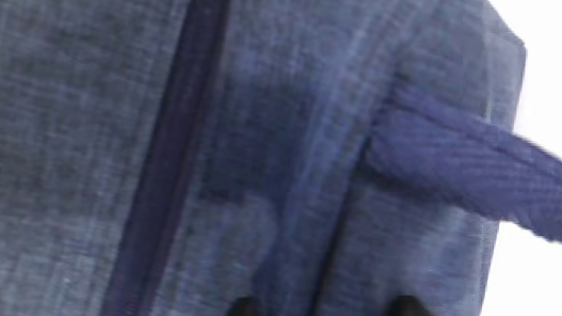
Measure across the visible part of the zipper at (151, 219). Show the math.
Actual size ≈ 1.1 cm
Opposite edges: (129, 213), (176, 226)
Apparent size = sqrt((176 - 129)^2 + (226 - 213)^2) = 49 px
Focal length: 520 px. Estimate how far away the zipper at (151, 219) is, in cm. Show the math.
Distance from the camera = focal length * actual size / apparent size = 520 * 1.1 / 49 = 11.7 cm
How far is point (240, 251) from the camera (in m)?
0.12
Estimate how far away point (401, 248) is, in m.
0.11
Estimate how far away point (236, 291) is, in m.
0.12
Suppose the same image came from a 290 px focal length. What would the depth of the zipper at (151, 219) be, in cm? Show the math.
Distance from the camera = focal length * actual size / apparent size = 290 * 1.1 / 49 = 6.5 cm
